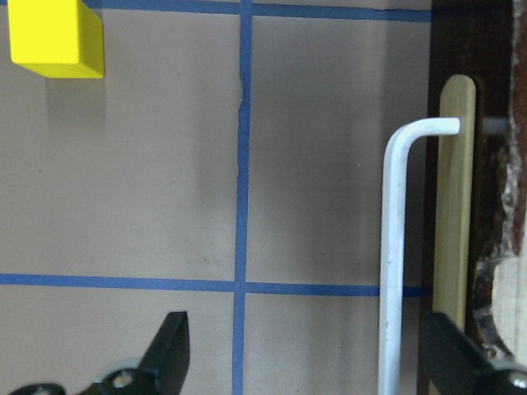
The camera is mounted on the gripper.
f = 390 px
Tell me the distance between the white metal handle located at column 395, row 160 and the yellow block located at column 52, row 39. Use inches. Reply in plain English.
Around 9.9 in.
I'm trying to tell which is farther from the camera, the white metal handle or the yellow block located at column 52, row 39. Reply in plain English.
Looks like the yellow block.
